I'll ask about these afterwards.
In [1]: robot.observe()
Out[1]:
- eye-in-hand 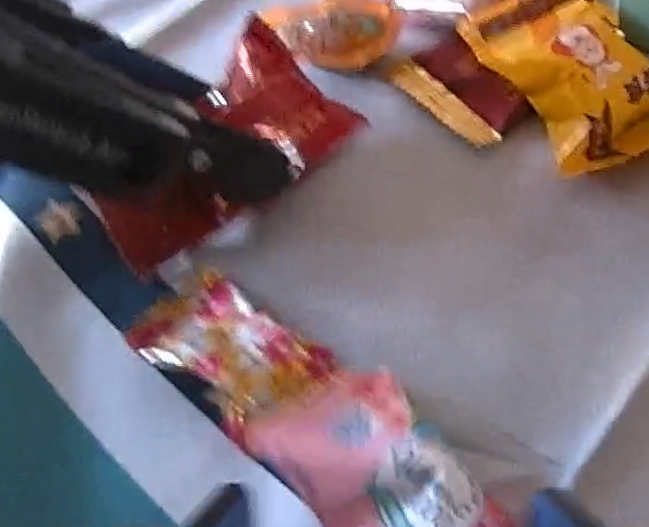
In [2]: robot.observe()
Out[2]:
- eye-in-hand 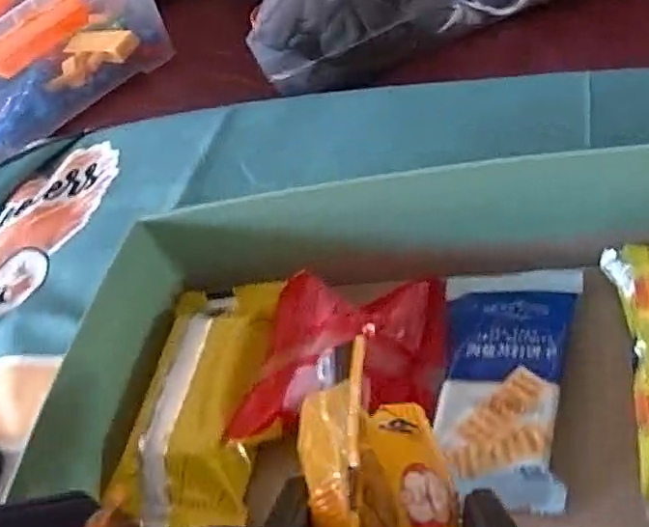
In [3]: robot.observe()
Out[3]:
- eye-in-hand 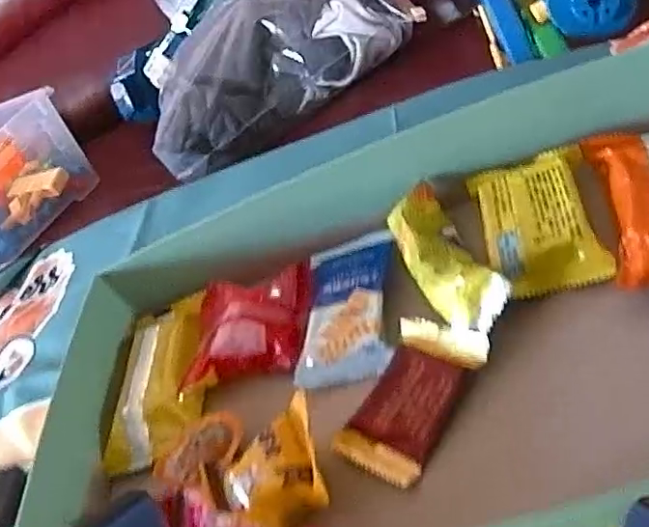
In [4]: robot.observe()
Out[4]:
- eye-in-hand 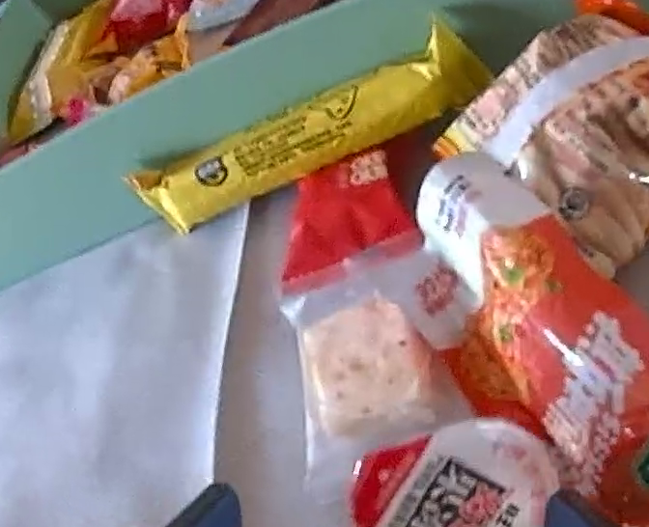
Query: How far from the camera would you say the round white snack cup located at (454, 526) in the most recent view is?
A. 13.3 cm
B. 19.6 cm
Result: A.
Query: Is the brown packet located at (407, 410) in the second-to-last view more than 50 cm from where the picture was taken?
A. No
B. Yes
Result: A.
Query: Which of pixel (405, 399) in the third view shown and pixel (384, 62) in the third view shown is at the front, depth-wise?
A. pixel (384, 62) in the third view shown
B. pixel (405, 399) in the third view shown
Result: B.
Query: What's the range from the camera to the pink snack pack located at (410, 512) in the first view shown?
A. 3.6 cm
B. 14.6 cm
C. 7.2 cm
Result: B.
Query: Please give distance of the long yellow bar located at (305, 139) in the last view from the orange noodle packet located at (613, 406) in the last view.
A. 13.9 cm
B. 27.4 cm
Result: A.
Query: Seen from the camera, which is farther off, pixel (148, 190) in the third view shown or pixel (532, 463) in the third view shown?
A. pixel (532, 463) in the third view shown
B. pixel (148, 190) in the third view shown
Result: B.
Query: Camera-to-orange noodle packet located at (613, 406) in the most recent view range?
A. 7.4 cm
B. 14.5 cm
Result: B.
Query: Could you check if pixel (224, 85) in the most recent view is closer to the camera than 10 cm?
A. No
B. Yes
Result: A.
